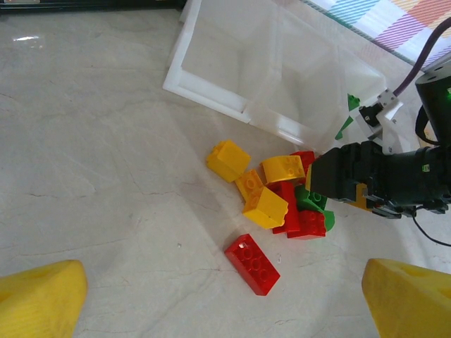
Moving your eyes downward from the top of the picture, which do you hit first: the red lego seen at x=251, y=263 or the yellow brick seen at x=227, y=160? The yellow brick
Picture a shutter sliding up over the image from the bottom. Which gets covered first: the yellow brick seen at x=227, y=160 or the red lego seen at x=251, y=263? The red lego
